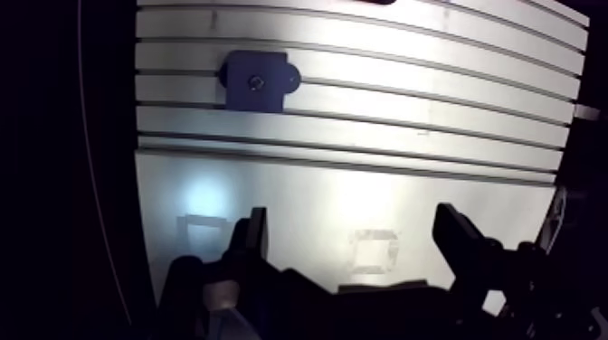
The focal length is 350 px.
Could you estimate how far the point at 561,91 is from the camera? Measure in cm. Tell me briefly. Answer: In this image, the depth of the point at 561,91 is roughly 49.2 centimeters.
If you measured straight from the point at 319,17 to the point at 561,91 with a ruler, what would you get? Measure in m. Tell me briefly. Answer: From the point at 319,17 to the point at 561,91 it is 0.472 meters.
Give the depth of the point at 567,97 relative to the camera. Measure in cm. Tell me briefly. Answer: In camera coordinates, the point at 567,97 has a depth of 49.5 centimeters.
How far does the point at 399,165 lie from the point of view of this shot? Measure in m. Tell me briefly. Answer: Along the camera's viewing axis, the point at 399,165 is 0.550 meters out.
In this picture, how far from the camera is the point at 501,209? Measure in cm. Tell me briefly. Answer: Seen from the camera, the point at 501,209 lies at a depth of 57.2 centimeters.
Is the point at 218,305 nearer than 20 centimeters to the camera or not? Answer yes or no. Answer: Yes.
